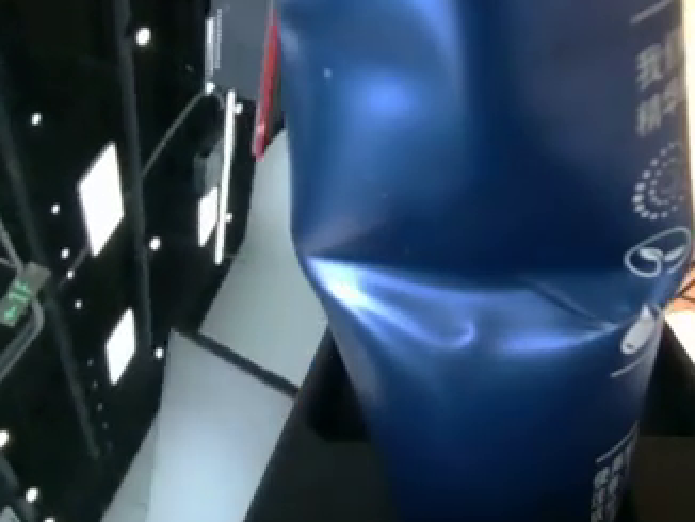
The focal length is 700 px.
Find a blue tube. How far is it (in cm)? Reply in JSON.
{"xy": [478, 171], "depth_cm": 5.2}
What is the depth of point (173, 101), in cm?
425.1
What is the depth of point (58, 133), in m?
3.504
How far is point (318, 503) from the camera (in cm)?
7.3
